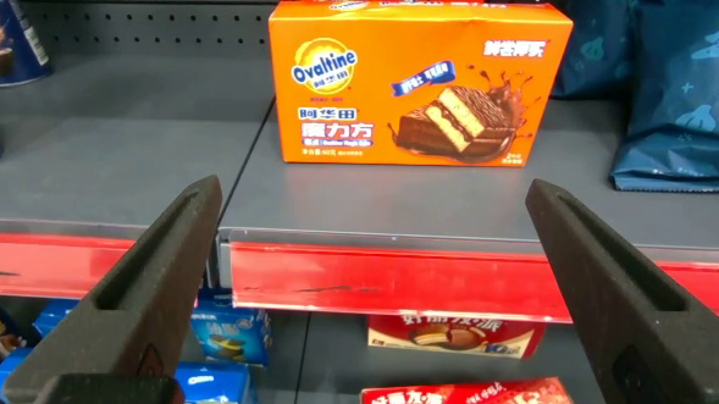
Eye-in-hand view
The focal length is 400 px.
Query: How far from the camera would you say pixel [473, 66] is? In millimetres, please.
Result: Its depth is about 258 millimeters.
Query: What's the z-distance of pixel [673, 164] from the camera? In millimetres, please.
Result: 274 millimeters from the camera.
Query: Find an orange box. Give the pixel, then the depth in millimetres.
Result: [418, 87], 264 millimeters
